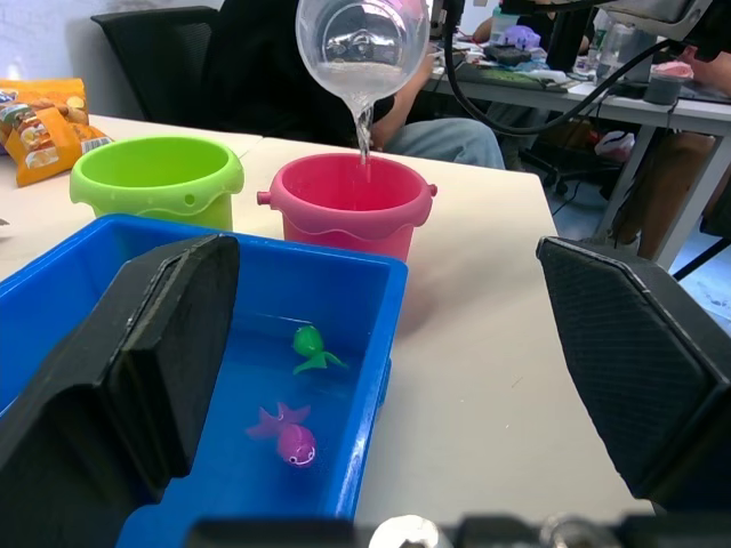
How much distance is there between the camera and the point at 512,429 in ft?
0.856

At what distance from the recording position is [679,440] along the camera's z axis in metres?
0.061

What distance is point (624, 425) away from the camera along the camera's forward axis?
7.0cm

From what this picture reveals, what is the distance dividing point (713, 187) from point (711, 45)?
42.59 inches

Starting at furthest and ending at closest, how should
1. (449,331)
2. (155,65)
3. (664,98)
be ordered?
1. (664,98)
2. (155,65)
3. (449,331)

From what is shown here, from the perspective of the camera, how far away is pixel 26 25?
688mm

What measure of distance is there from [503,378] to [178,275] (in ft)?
0.880

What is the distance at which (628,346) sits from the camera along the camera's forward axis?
2.69 inches

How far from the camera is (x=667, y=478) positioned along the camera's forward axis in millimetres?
64

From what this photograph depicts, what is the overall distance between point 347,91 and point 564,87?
99.1 centimetres

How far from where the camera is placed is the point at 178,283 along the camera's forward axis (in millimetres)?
66

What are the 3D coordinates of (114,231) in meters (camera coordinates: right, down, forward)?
(-0.157, -0.028, 0.286)

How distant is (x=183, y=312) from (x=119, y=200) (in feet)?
0.875

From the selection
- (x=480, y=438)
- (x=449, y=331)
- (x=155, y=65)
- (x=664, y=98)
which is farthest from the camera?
(x=664, y=98)

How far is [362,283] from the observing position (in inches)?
10.49

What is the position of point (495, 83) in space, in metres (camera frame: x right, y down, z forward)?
(0.327, -0.467, 1.092)

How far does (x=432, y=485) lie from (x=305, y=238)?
0.169 m

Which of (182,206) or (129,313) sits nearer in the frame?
(129,313)

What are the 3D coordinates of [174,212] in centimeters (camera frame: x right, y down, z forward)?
(-12.5, -4.1, 30.0)

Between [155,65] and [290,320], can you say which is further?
[155,65]

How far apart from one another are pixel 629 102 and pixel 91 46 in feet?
3.859

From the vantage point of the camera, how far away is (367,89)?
302 millimetres

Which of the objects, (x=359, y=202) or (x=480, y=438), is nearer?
(x=480, y=438)
